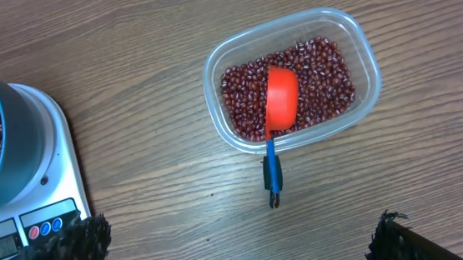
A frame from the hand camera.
Operator: Give the sideways, vertical and forward/back distances from the fingertips to the orange scoop. Answer in inches.
Robot: right 1.4 in, then up 0.1 in, then forward 6.8 in
Operator: distance from fingertips to the scale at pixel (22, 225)? Answer in inches.
Robot: 13.2 in
Operator: Starting from the current fingertip position, how should the arm move in the gripper frame to reach the bowl at pixel (328, 22)? Answer in inches.
Robot: right 3.2 in, then up 2.3 in, then forward 8.5 in
